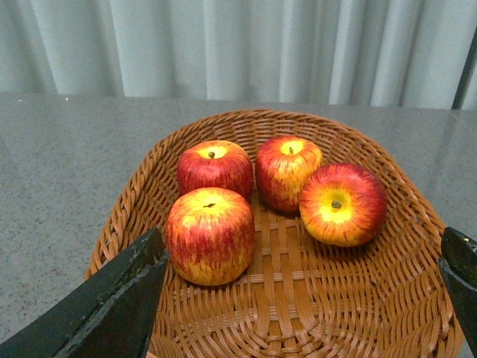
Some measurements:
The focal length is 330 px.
how far forward must the claw go to be level with the wicker basket at <310, 299>

8.9 cm.

Say the move that gets the fingers lined up with the wicker basket at <310, 299>.

Right 2.4 cm, then down 14.5 cm.

If you want to line up with the streaked apple at <343, 199>, is it a left or a right move?

Right.

The streaked apple at <343, 199>: still ahead of the fingertips after they advance 30 cm in the direction they face?

No.

